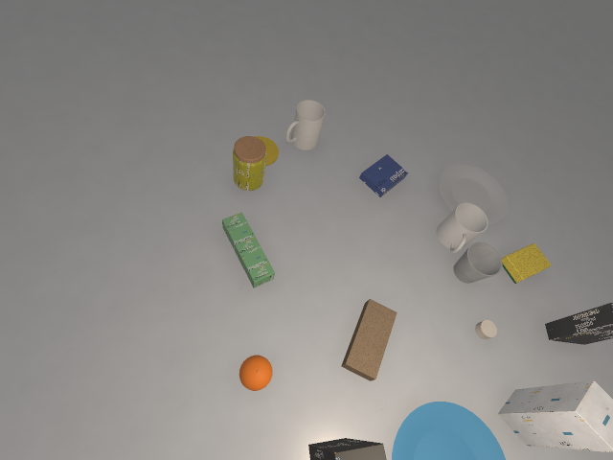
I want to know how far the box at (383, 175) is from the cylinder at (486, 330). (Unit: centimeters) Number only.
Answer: 46.2
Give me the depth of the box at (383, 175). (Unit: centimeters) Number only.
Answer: 98.8
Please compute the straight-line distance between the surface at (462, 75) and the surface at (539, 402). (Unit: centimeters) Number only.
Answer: 111.2
